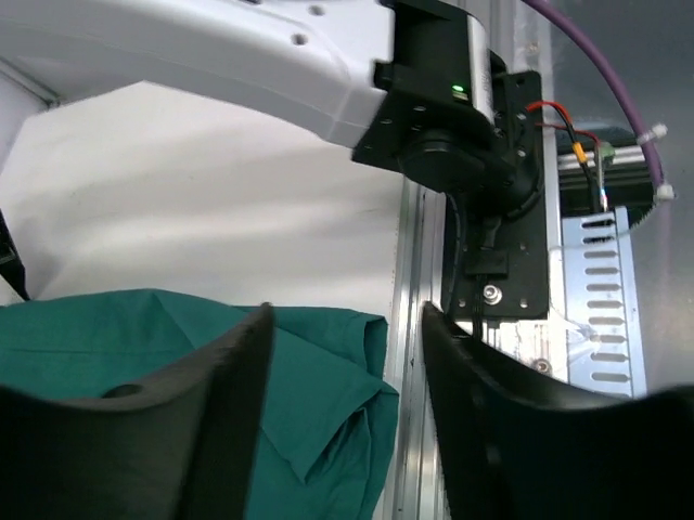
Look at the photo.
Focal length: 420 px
If a scanner read this picture from top to bottom, which of the silver screw seen at (493, 293) or the green indicator light seen at (457, 89) would get scanned first?
Answer: The green indicator light.
After a quarter turn clockwise of the image, which of the silver screw seen at (493, 293) or the green indicator light seen at (457, 89) lies closer to the left edge?
Answer: The silver screw.
